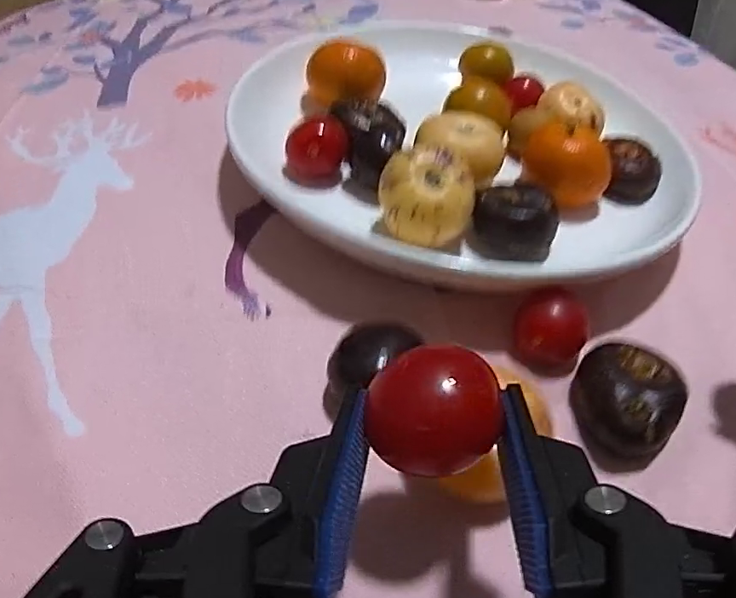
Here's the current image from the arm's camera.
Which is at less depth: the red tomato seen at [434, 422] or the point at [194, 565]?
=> point at [194, 565]
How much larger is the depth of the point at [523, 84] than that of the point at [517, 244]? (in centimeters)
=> 8.2
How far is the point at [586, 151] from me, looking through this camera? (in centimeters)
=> 22.6
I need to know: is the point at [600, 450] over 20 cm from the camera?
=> No
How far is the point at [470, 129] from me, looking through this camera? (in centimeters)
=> 23.5
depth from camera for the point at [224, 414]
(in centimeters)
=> 17.4
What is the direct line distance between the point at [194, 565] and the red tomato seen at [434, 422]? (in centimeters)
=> 5.8
